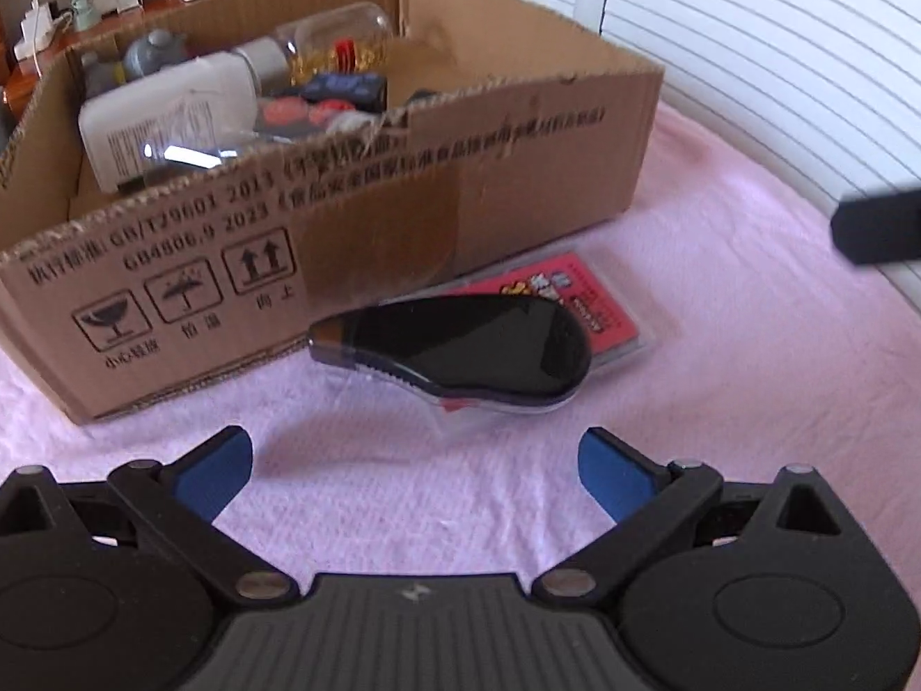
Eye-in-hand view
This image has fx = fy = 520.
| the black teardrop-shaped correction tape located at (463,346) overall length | 0.088 m |
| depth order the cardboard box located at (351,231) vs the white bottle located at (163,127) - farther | the white bottle |
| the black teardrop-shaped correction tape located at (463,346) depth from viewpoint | 0.153 m |
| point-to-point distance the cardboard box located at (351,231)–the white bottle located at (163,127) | 0.117 m |
